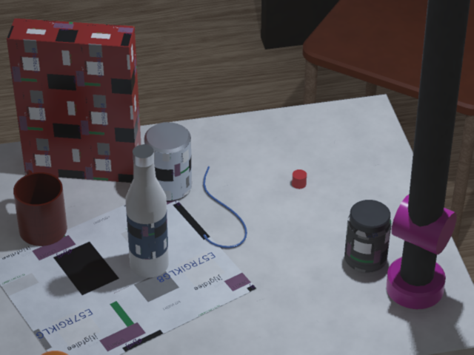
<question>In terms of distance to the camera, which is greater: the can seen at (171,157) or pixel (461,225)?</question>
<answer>Pixel (461,225).</answer>
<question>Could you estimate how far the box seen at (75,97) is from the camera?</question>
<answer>Approximately 207 centimeters.</answer>
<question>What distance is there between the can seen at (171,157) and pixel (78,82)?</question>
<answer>Approximately 19 centimeters.</answer>
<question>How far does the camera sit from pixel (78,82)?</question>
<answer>Approximately 205 centimeters.</answer>
